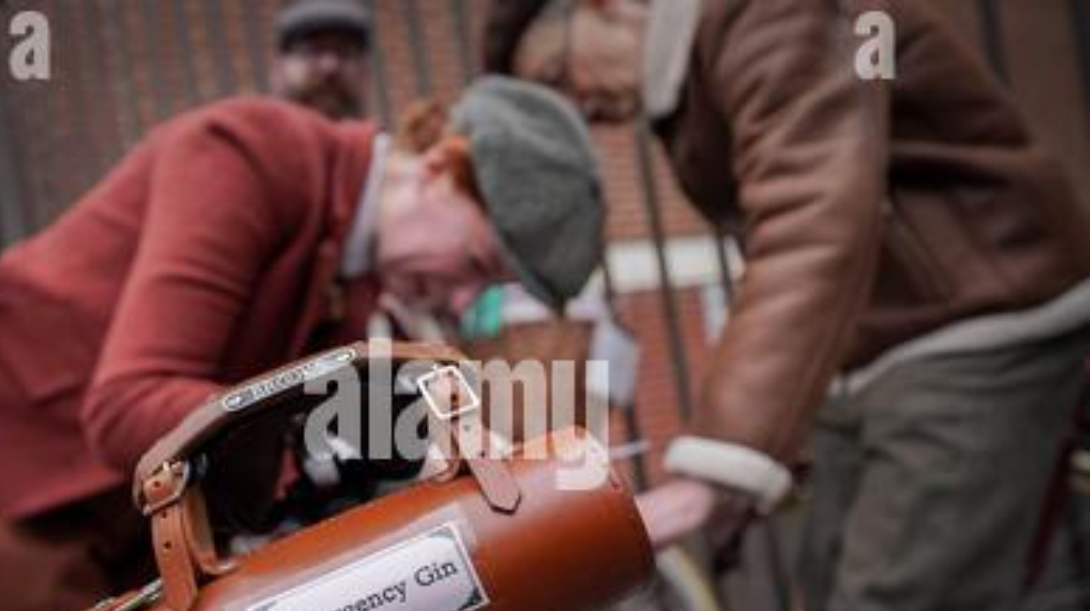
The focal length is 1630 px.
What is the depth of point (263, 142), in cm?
186.3
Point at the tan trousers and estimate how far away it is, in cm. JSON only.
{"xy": [4, 598], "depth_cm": 208.2}
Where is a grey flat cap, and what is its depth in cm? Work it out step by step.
Location: (536, 181)
Opposite edges: (499, 77), (575, 294)
Size in the image = √((575 - 499)² + (294 - 77)²) = 230 px
Actual size ≈ 25.7 cm
Depth = focal length · actual size / size in the image = 1630 · 25.7 / 230 = 182.1 cm
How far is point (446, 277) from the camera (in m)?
1.952
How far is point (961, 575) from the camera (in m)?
2.120
